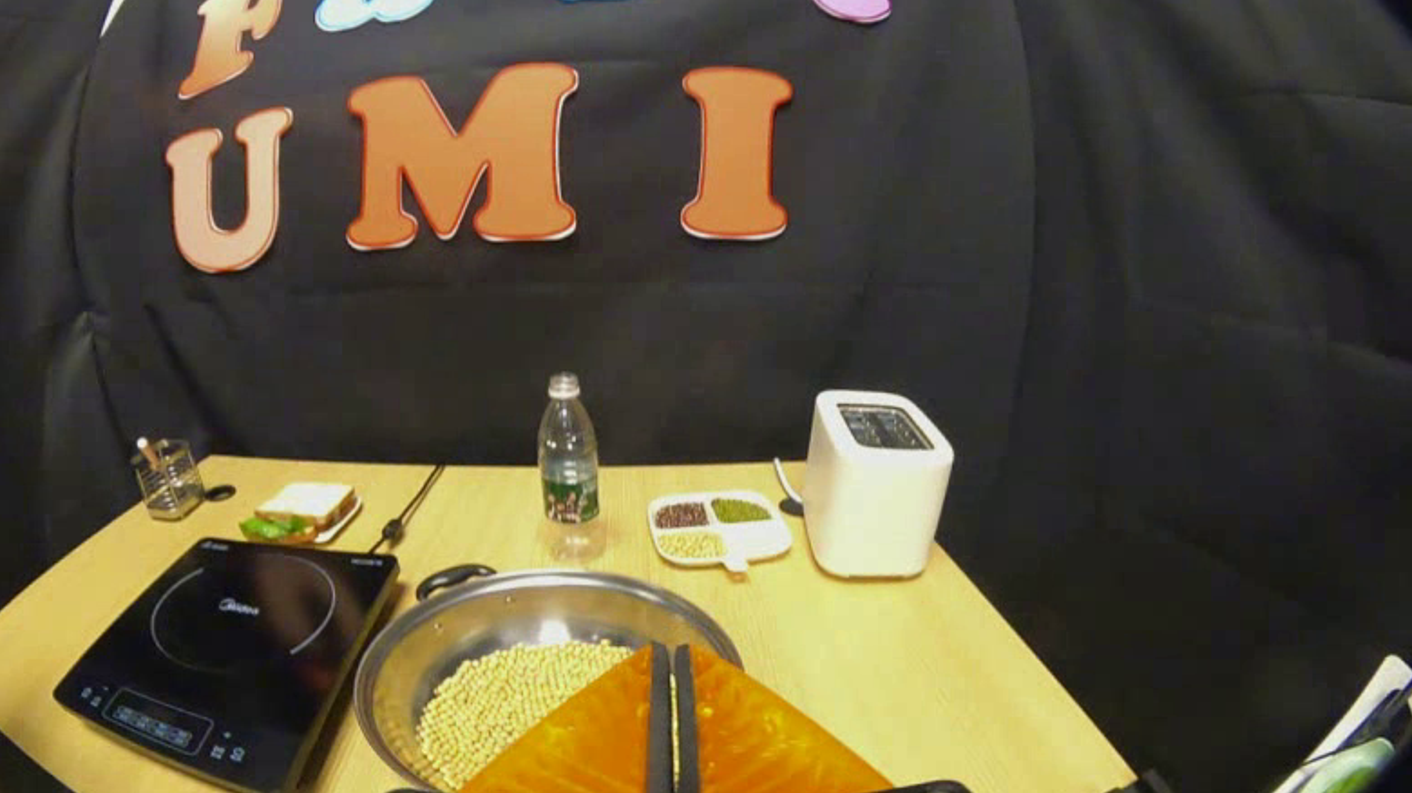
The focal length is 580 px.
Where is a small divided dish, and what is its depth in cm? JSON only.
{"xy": [712, 525], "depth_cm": 63.6}
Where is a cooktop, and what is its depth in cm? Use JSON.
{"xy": [214, 670], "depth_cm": 29.4}
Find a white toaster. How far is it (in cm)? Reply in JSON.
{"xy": [873, 489], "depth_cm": 50.2}
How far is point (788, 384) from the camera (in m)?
0.903
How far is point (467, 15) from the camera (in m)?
0.665
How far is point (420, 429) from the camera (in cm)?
87.6
